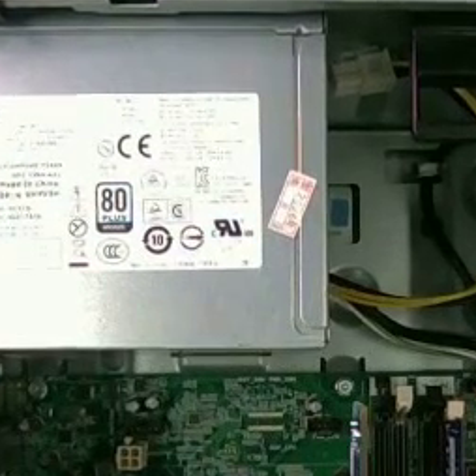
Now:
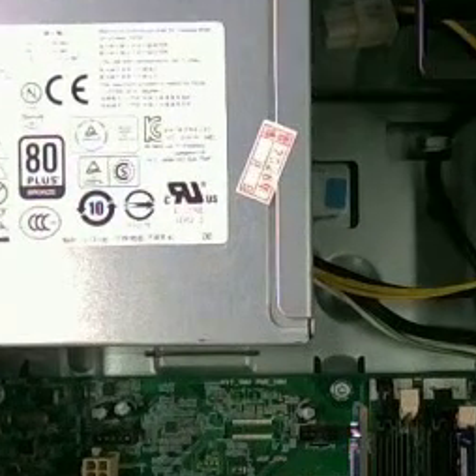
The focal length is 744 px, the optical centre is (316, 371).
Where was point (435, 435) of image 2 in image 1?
[427, 426]
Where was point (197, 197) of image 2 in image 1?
[237, 232]
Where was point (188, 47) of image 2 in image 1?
[230, 113]
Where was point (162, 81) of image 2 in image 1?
[209, 139]
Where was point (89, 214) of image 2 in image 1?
[151, 245]
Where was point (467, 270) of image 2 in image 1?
[456, 281]
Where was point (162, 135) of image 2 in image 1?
[209, 182]
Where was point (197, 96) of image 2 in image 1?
[237, 151]
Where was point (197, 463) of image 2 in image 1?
[217, 451]
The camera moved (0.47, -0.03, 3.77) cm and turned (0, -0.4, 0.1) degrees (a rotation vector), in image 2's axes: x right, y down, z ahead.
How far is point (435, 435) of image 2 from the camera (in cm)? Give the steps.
Match in image 1: (427, 426)
Lens distortion: small
With the camera's turn undone = (427, 426) rotated by (0, 0.4, -0.1) degrees = (432, 426)
Shift in y = 426 - 435 = -9 px, too small to triangulate
Estimated depth ≈ 27.7 cm
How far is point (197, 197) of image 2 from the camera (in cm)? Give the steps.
Match in image 1: (237, 232)
Lens distortion: small
With the camera's turn undone = (237, 232) rotated by (0, 0.4, -0.1) degrees = (242, 232)
Shift in x = 242 - 197 = 45 px
Pixels from centre = 242 - 316 = -74 px
Depth = (focal length · move right - pixels from centre · move ahead) / shift = (744 · 0.47 - (-74) · 3.77) / 45 = (349.68 - (-278.98)) / 45 = 628.66 / 45 = 14.0 cm
